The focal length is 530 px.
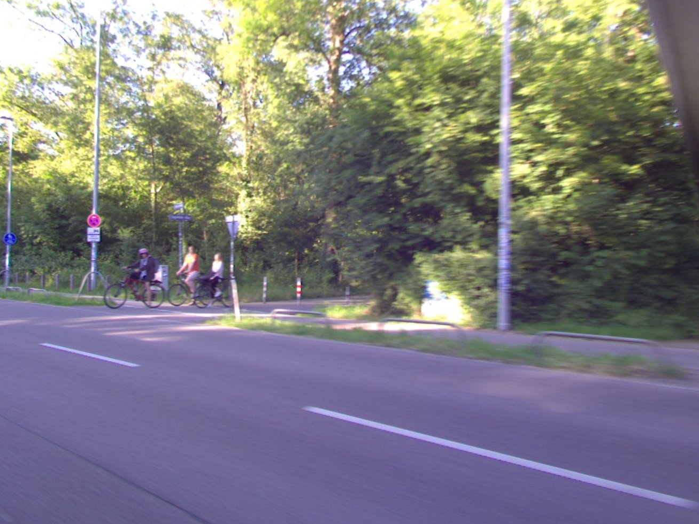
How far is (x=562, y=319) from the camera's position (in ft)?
37.3

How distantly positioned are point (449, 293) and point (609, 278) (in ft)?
10.9

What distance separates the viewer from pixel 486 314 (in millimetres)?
11699

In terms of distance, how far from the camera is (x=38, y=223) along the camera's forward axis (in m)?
30.7

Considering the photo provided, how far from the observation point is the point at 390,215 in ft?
44.8

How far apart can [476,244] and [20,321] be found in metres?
10.4

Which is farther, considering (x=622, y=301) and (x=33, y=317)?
(x=33, y=317)

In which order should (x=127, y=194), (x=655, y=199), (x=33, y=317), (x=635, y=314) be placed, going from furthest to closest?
1. (x=127, y=194)
2. (x=655, y=199)
3. (x=33, y=317)
4. (x=635, y=314)

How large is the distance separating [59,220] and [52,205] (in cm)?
101

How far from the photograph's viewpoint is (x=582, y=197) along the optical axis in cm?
1161

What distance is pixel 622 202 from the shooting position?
11.5m

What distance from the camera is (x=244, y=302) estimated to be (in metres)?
19.8

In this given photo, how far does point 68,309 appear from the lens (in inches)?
566

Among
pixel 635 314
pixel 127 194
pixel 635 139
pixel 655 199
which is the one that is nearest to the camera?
pixel 635 314

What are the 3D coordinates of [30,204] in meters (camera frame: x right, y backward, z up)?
(-20.33, -33.05, 3.56)

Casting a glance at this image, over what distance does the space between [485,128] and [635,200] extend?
12.6 ft

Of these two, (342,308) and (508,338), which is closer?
(508,338)

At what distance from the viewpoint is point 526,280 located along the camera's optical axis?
35.1 ft

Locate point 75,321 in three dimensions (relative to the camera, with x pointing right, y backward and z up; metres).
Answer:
(-6.16, -11.77, -1.29)

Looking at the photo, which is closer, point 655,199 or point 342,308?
point 655,199

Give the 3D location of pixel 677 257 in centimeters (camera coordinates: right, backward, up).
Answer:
(716, -1200, 10)

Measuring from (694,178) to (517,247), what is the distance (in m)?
10.1

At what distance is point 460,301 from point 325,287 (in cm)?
1321
